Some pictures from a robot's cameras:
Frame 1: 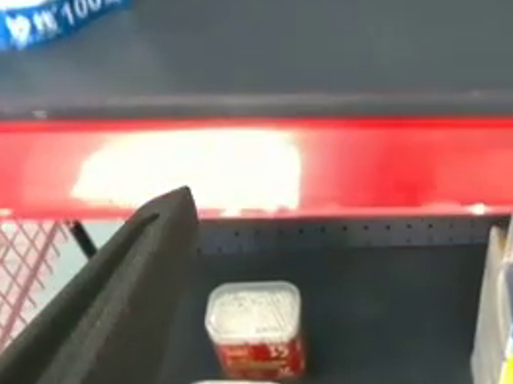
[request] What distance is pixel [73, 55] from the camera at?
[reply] Roughly 303 millimeters
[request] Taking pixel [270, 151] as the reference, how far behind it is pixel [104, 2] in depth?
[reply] Roughly 63 millimeters
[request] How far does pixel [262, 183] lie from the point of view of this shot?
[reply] Roughly 263 millimeters
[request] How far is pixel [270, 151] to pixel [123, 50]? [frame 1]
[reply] Roughly 88 millimeters
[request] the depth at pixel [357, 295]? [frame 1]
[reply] Roughly 703 millimeters
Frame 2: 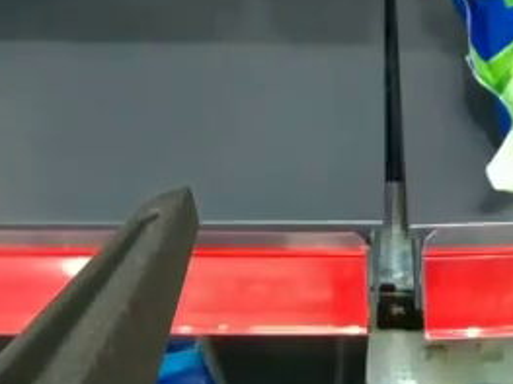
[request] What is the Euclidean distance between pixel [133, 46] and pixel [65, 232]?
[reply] Roughly 129 millimeters
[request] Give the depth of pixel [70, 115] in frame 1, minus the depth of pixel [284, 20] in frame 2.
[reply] -89 millimeters
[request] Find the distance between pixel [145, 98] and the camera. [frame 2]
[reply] Roughly 332 millimeters
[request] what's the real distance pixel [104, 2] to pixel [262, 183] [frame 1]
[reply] Roughly 126 millimeters
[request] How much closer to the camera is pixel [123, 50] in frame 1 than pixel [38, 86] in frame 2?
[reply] 46 millimeters
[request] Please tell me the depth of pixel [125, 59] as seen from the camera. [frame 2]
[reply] Roughly 356 millimeters
